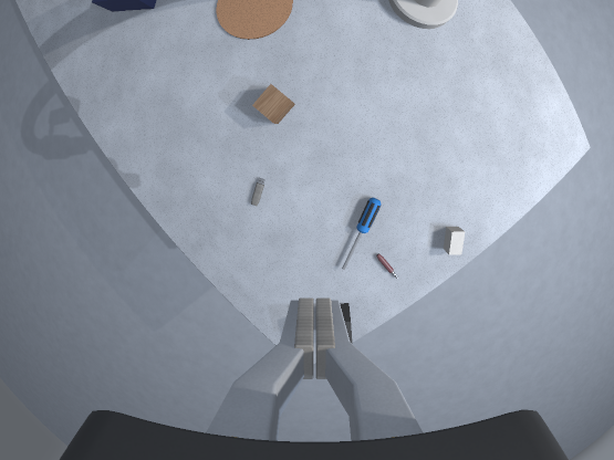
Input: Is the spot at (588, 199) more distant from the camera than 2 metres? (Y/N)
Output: N
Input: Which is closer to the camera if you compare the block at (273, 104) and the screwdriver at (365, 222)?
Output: The block
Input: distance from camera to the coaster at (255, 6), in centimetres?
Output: 29.7 centimetres
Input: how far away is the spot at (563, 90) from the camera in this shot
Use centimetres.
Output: 29.6 centimetres
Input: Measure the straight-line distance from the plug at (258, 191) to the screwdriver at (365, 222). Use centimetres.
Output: 13.9 centimetres
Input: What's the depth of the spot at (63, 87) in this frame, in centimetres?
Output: 34.2 centimetres
